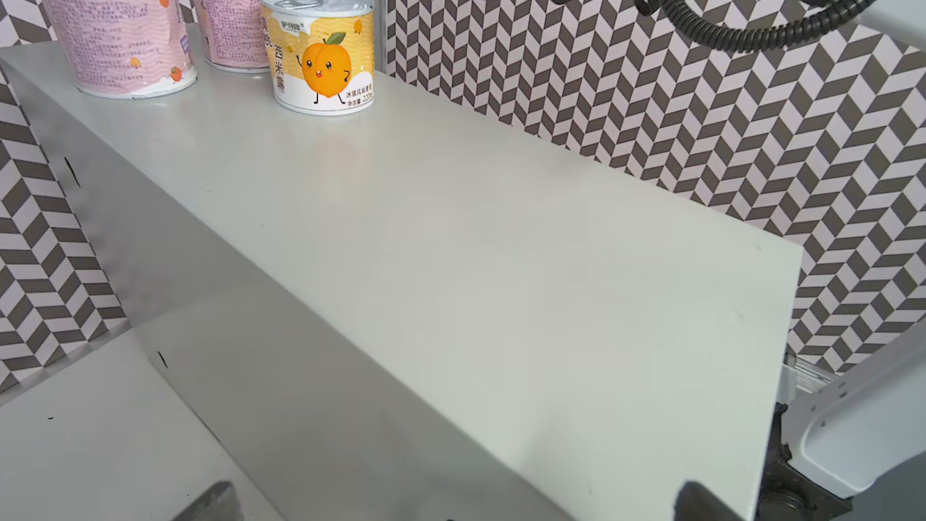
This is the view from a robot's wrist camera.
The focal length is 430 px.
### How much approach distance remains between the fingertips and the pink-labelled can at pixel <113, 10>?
That'd be 24 centimeters.

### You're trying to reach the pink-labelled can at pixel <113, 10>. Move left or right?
The pink-labelled can at pixel <113, 10>? left.

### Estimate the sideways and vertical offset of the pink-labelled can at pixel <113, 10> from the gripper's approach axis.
It's 20 centimeters left and 9 centimeters up.

